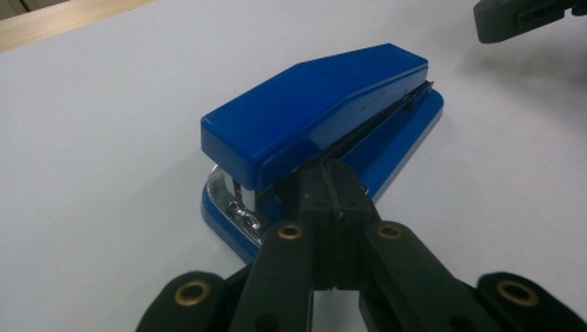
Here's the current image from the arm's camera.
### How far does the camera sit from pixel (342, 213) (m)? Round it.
0.07 m

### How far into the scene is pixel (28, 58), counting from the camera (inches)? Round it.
7 in

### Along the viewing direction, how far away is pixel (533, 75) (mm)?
196 mm

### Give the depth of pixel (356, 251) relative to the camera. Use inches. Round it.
3 in

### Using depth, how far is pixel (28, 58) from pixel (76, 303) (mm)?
171 mm

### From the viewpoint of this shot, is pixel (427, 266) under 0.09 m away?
yes

